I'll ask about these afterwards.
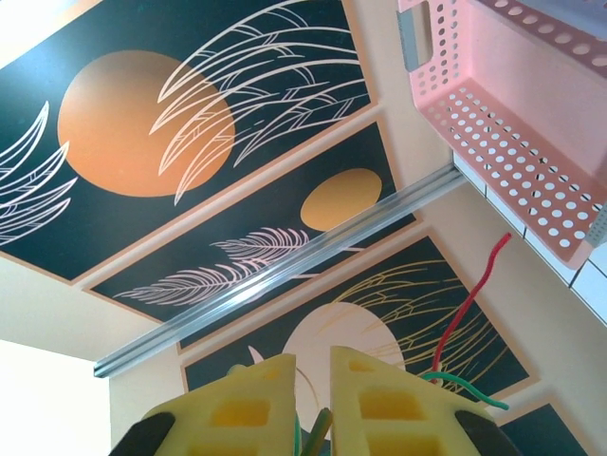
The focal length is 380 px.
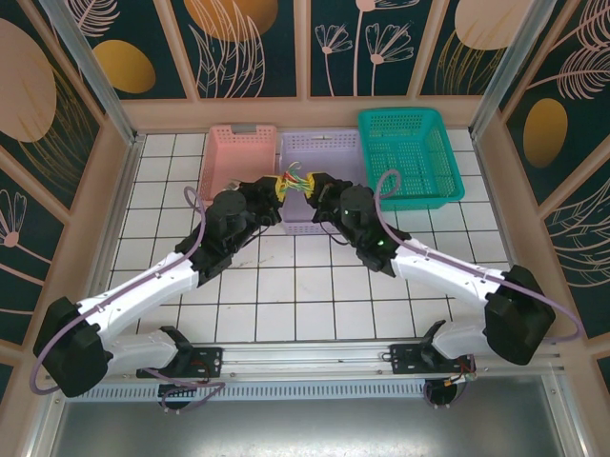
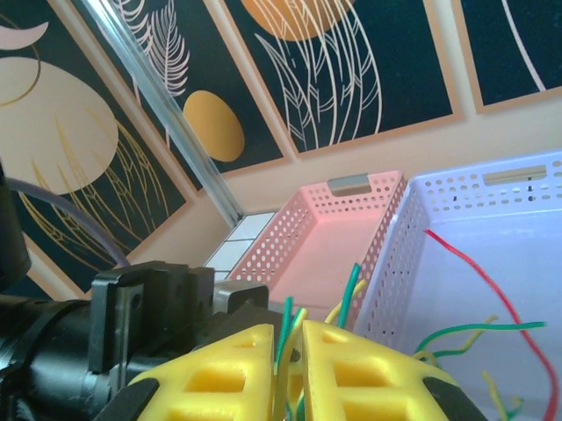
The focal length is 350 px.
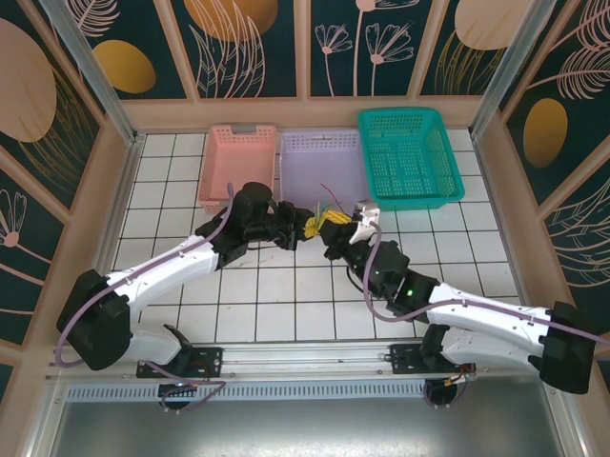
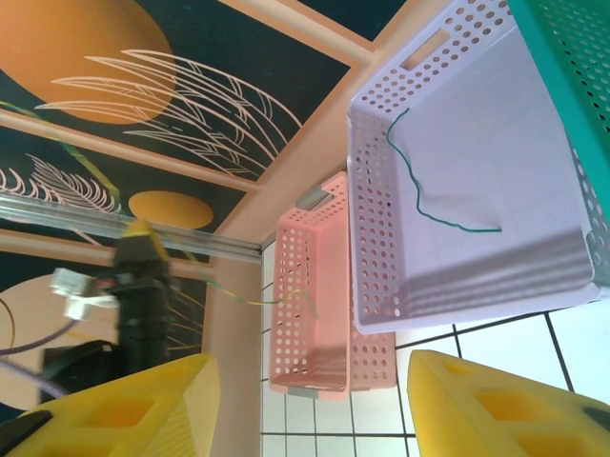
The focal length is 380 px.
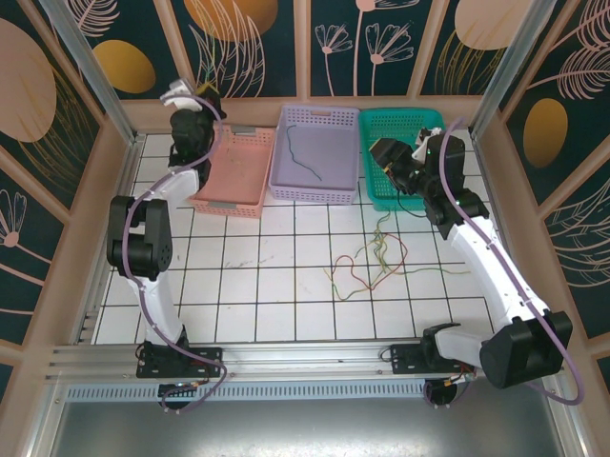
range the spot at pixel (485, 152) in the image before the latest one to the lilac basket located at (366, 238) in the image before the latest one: 17 cm
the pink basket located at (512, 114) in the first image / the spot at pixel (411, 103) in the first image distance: 21 cm
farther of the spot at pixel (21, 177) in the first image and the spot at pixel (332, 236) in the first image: the spot at pixel (332, 236) in the first image
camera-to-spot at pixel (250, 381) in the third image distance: 6 cm
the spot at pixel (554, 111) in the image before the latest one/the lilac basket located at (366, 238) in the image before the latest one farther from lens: the lilac basket located at (366, 238) in the image before the latest one
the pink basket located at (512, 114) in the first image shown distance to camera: 45 cm
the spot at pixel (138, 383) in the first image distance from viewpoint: 88 cm
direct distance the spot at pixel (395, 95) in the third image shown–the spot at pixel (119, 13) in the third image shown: 60 cm
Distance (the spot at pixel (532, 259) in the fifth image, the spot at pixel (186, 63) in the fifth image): 46 cm
